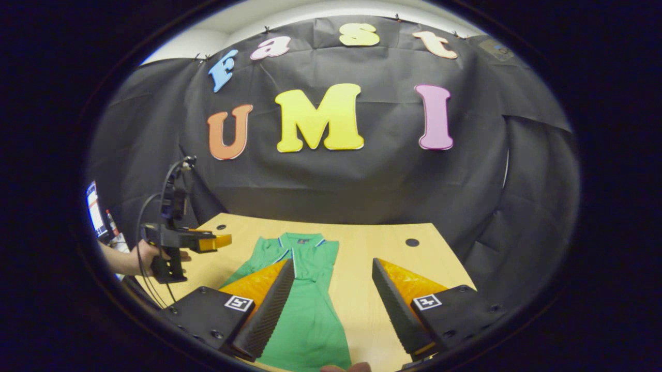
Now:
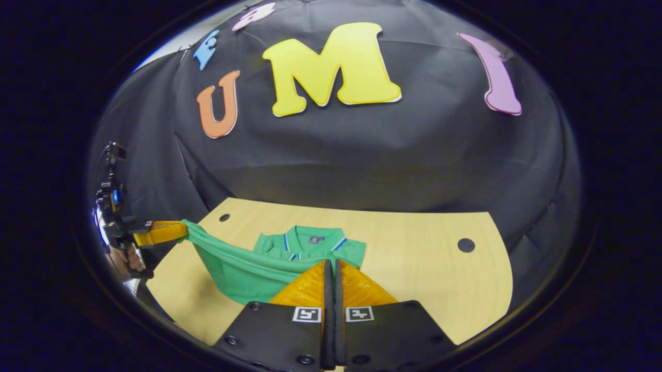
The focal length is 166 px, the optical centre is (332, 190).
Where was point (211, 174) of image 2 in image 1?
[209, 190]
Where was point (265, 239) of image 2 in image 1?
[263, 241]
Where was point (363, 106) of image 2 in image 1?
[339, 151]
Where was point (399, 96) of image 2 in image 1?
[362, 144]
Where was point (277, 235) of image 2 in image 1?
[273, 239]
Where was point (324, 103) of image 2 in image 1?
[314, 147]
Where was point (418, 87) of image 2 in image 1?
[375, 136]
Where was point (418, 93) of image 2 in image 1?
[374, 141]
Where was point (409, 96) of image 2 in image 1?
[369, 143]
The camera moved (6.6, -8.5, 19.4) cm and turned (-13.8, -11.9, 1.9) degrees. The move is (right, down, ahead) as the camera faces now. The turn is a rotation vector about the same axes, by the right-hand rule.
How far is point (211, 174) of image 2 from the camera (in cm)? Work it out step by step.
In image 1: (209, 190)
Lens distortion: too large to triangulate
Estimated depth ≈ 64.8 cm
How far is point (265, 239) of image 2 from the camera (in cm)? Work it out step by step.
In image 1: (263, 241)
Lens distortion: too large to triangulate
Estimated depth ≈ 42.5 cm
